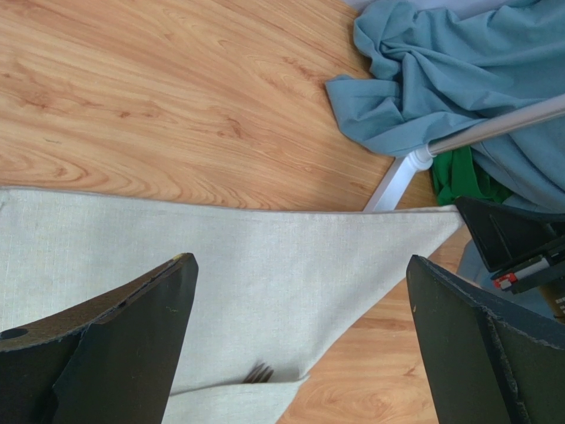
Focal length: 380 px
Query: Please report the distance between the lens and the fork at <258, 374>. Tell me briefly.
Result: The camera sees the fork at <258, 374> at a depth of 0.401 meters.
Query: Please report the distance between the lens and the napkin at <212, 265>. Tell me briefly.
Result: The camera sees the napkin at <212, 265> at a depth of 0.394 meters.
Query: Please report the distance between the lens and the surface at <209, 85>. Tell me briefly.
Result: The camera sees the surface at <209, 85> at a depth of 0.419 meters.
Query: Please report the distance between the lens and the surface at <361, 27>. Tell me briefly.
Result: The camera sees the surface at <361, 27> at a depth of 0.515 meters.
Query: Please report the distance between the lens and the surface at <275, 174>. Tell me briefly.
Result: The camera sees the surface at <275, 174> at a depth of 0.447 meters.
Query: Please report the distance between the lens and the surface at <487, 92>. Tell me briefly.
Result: The camera sees the surface at <487, 92> at a depth of 0.466 meters.
